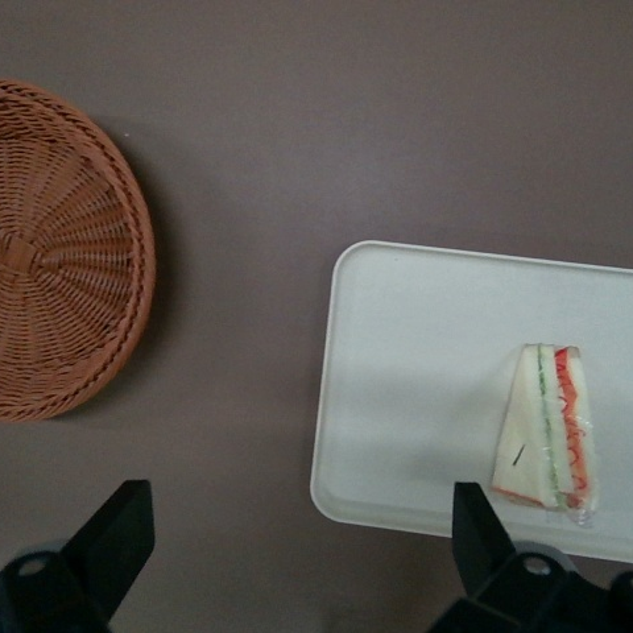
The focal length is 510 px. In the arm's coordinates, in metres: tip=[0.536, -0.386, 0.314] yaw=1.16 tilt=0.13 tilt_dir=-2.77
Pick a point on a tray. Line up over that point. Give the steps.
Tray: pixel (430, 323)
Going straight down, the gripper lands at: (360, 354)
Error right in the picture ≈ 0.064 m
Error up in the picture ≈ 0.028 m
Picture right, in the arm's axes = (cos(yaw), sin(yaw)) = (cos(1.16), sin(1.16)) = (0.399, 0.917)
Picture up, in the arm's axes = (-sin(yaw), cos(yaw)) = (-0.917, 0.399)
Move = error right × picture right + error up × picture up = 0.064 × (0.399, 0.917) + 0.028 × (-0.917, 0.399) = (0.000, 0.070) m
Goal = tip + move = (0.536, -0.386) + (0.000, 0.070) = (0.536, -0.316) m
Length of the move = √(0.000² + 0.070²) = 0.070 m
Lined up to begin with (within 0.02 m)? 0.070 ≥ 0.02, so no
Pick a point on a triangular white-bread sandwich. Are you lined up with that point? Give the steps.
Triangular white-bread sandwich: pixel (545, 467)
Going straight down, the gripper lands at: (360, 354)
Error right in the picture ≈ 0.143 m
Error up in the picture ≈ -0.074 m
Picture right, in the arm's axes = (cos(yaw), sin(yaw)) = (cos(1.16), sin(1.16)) = (0.399, 0.917)
Picture up, in the arm's axes = (-sin(yaw), cos(yaw)) = (-0.917, 0.399)
Move = error right × picture right + error up × picture up = 0.143 × (0.399, 0.917) + (-0.074) × (-0.917, 0.399) = (0.125, 0.102) m
Goal = tip + move = (0.536, -0.386) + (0.125, 0.102) = (0.661, -0.284) m
Length of the move = √(0.125² + 0.102²) = 0.161 m
Lined up (within 0.02 m)? 0.161 ≥ 0.02, so no
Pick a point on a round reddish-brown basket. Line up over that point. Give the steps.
Round reddish-brown basket: pixel (38, 240)
Going straight down, the gripper lands at: (360, 354)
Error right in the picture ≈ -0.298 m
Error up in the picture ≈ 0.107 m
Picture right, in the arm's axes = (cos(yaw), sin(yaw)) = (cos(1.16), sin(1.16)) = (0.399, 0.917)
Picture up, in the arm's axes = (-sin(yaw), cos(yaw)) = (-0.917, 0.399)
Move = error right × picture right + error up × picture up = -0.298 × (0.399, 0.917) + 0.107 × (-0.917, 0.399) = (-0.217, -0.231) m
Goal = tip + move = (0.536, -0.386) + (-0.217, -0.231) = (0.319, -0.617) m
Length of the move = √((-0.217)² + (-0.231)²) = 0.317 m
Lined up to begin with (within 0.02 m)? 0.317 ≥ 0.02, so no
